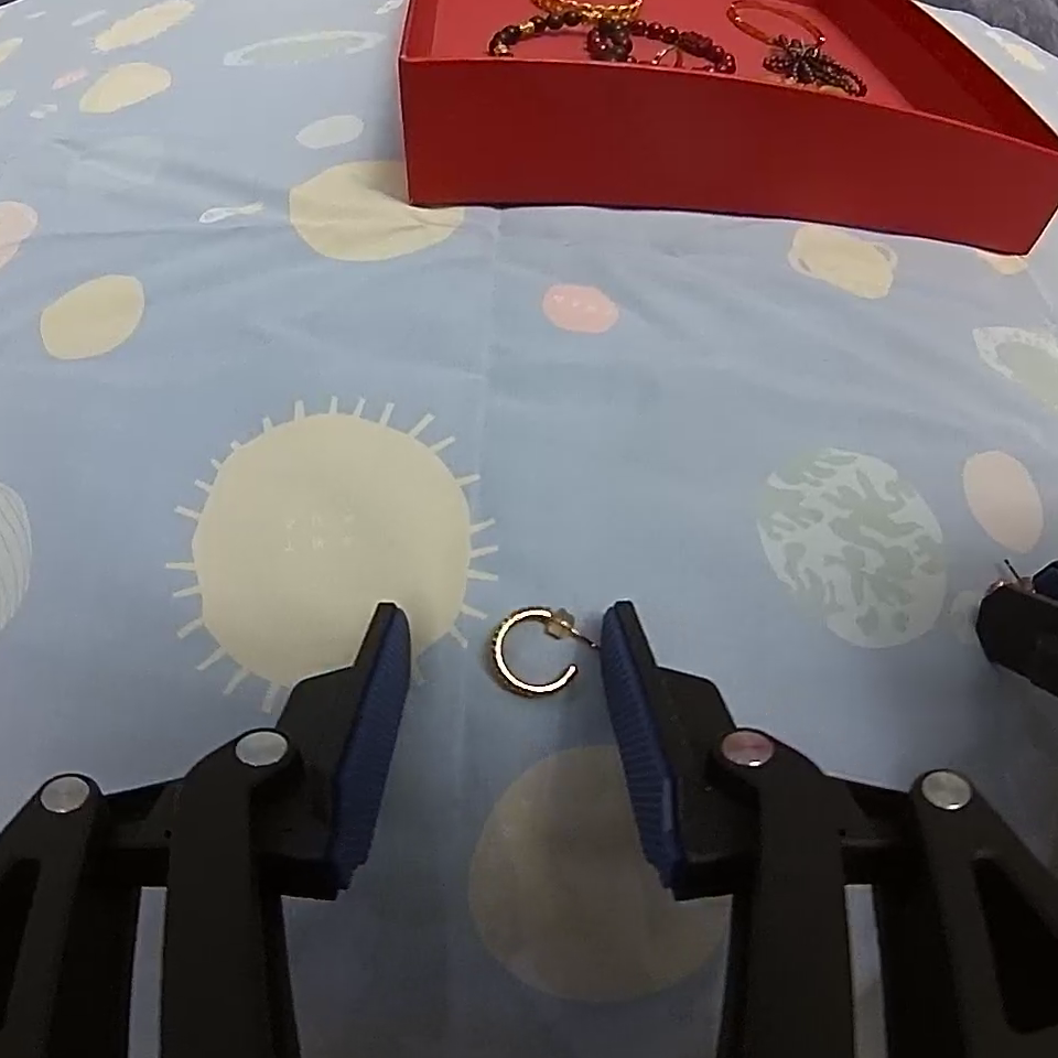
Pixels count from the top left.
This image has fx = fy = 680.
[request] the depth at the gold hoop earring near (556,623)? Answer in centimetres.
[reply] 12.8
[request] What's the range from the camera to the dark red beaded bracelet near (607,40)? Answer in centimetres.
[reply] 24.7
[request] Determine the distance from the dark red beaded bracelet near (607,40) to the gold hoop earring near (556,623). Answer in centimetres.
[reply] 23.9
